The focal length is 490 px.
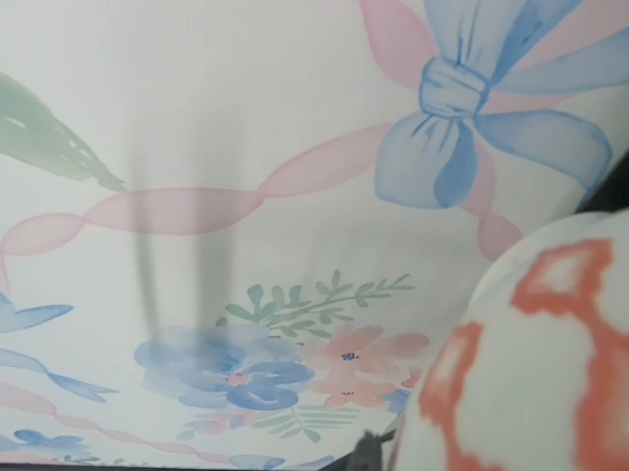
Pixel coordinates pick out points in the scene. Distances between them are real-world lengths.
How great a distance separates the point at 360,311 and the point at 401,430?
0.255 m

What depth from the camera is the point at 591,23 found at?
161 mm

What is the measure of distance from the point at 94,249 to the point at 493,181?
8.68 inches

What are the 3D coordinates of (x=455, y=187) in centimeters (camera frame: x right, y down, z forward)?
(7.1, -2.3, 23.5)

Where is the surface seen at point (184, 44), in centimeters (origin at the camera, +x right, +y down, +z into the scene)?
(-4.7, -6.9, 19.0)

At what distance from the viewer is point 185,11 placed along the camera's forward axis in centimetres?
17.9

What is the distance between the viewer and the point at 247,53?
0.623 feet

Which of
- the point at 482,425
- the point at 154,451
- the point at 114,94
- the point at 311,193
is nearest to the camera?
the point at 482,425

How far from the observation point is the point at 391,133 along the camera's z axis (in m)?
0.213

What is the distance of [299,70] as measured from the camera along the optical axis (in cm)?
19.3

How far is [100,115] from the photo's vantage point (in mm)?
221

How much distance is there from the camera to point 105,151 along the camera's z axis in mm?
238

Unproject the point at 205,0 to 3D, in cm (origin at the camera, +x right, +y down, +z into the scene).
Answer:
(-3.7, -7.9, 17.5)

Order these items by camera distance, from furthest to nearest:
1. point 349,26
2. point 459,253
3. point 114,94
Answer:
point 459,253 > point 114,94 > point 349,26

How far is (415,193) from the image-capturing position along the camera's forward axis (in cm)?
24.2

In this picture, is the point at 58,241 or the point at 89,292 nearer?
the point at 58,241

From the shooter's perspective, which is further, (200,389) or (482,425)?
(200,389)

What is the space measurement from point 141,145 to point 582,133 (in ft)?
0.654

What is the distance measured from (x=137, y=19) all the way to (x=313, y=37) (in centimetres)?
6.3

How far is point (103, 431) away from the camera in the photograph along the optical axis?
0.530 metres

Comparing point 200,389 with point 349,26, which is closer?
point 349,26

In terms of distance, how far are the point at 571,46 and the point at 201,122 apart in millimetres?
157

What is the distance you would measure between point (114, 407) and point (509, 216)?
0.389 metres
